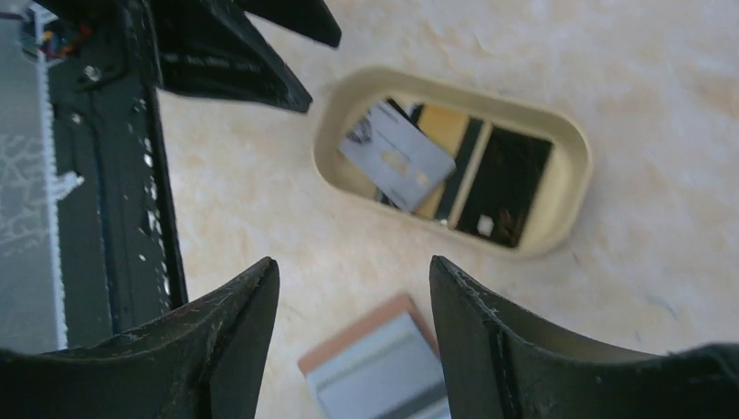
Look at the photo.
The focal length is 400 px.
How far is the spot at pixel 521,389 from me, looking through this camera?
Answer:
About 67 mm.
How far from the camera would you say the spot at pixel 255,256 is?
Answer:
About 343 mm.
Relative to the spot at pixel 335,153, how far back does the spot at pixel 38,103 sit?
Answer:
About 96 mm.
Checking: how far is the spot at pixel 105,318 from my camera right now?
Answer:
About 362 mm.
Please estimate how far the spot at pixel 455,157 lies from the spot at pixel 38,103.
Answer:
About 451 mm.
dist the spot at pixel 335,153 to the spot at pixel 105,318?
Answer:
About 267 mm.
